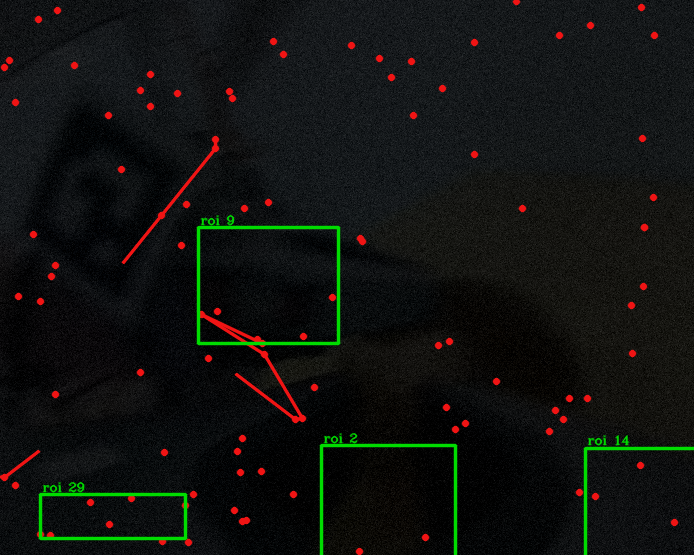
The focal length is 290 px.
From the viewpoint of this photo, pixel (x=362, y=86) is 64.4 cm away.
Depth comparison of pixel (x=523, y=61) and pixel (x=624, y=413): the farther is pixel (x=523, y=61).
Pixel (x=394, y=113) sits 61.4 cm from the camera.
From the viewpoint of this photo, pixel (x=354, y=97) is 69.4 cm away.
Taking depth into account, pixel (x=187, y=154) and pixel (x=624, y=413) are 24.0 cm apart.
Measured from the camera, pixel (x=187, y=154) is 7.9 cm away.
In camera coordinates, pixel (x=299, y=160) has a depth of 125.1 cm.
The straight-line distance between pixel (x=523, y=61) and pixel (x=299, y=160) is 107.9 cm.
